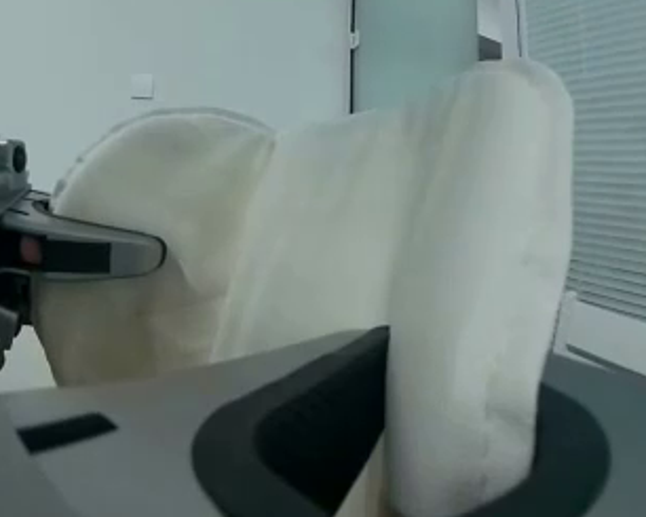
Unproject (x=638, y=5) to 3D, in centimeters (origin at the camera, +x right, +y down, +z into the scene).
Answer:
(58.1, -45.1, 28.1)

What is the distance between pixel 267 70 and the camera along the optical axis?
50.67 inches

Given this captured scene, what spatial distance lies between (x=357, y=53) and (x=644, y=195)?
1.321 m

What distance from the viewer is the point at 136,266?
0.196 m

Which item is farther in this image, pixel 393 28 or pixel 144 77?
pixel 144 77

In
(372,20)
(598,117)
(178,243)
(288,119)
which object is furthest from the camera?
(288,119)

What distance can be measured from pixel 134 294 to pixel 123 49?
141.8 centimetres

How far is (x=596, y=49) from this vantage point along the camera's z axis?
15.60 inches

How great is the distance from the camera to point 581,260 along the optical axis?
22.26 inches

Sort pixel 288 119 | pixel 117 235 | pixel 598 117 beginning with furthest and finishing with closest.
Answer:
pixel 288 119 > pixel 598 117 > pixel 117 235

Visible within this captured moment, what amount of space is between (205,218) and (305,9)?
1.507 m

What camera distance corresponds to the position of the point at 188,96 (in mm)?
1233

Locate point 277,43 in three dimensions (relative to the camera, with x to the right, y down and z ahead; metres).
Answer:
(-0.252, -0.951, 1.256)

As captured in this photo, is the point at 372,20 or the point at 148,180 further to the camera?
the point at 372,20

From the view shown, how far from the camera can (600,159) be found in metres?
0.470

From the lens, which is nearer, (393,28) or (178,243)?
(178,243)

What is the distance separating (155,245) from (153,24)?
1.433 meters

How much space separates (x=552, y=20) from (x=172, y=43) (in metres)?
1.405

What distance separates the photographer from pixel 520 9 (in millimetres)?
514

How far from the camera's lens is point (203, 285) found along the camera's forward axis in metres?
0.223

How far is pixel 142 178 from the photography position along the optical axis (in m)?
0.199

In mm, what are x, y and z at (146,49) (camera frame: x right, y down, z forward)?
(-784, -800, 1114)

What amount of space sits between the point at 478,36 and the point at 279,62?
39.37 inches
